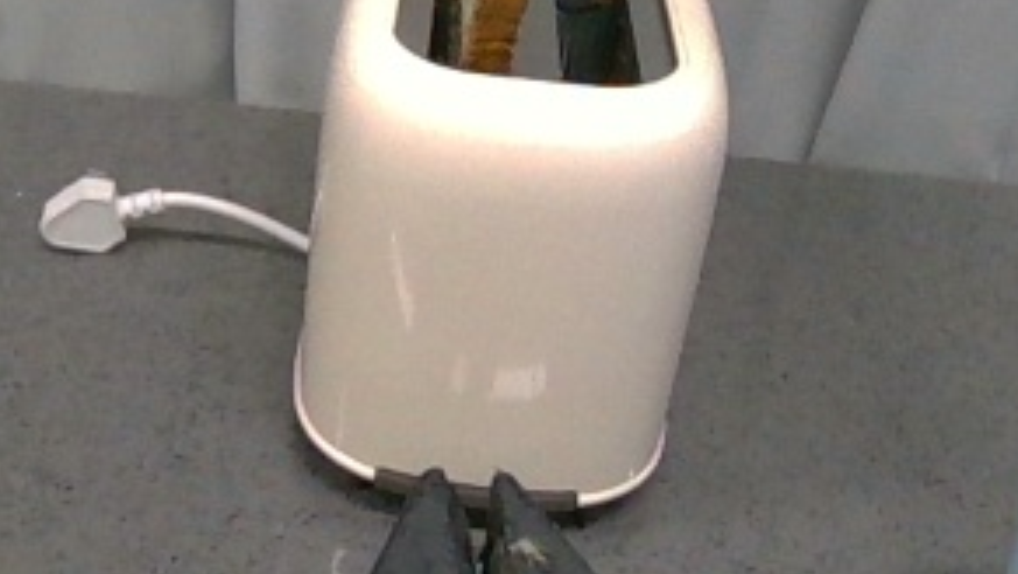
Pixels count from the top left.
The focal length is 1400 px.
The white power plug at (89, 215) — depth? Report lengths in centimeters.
around 62.3 cm
